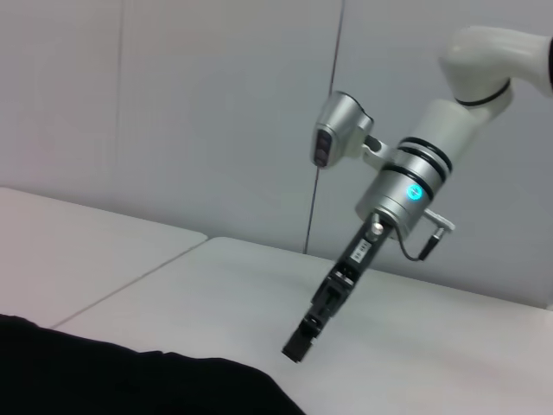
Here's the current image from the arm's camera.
[INFO] distance to the surface at 200,260 minus distance to the surface at 143,286 (centimetres): 12.0
[INFO] the surface at 357,336 to the surface at 37,290 straight line (centimetres): 37.8
[INFO] the surface at 37,290 z-depth (centimetres): 62.1
[INFO] the surface at 357,336 distance from lens (centimetres): 61.8
[INFO] extra depth of the surface at 260,61 over the surface at 456,401 (centimetres): 36.3
[INFO] the surface at 275,271 depth (centimetres): 78.9
